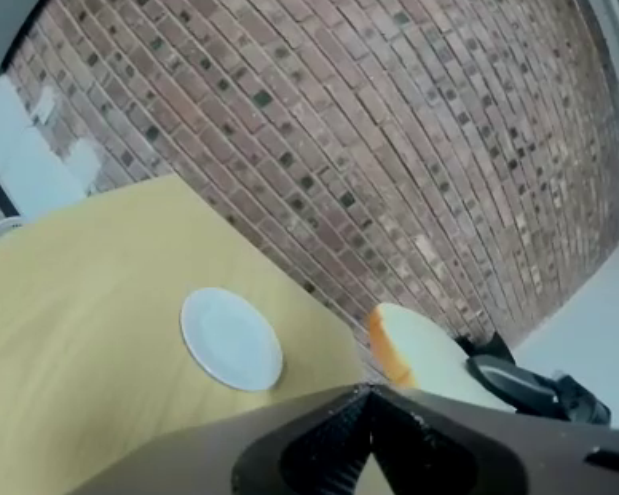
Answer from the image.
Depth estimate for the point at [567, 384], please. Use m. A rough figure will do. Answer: 0.12 metres.
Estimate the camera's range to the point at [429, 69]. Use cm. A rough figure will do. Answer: 60 centimetres.
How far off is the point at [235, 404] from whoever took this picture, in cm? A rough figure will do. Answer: 25 centimetres.
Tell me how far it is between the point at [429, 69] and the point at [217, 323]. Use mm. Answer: 868 millimetres.
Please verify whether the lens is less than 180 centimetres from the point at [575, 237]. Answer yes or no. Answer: Yes.
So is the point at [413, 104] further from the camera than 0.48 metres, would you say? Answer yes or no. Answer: Yes.
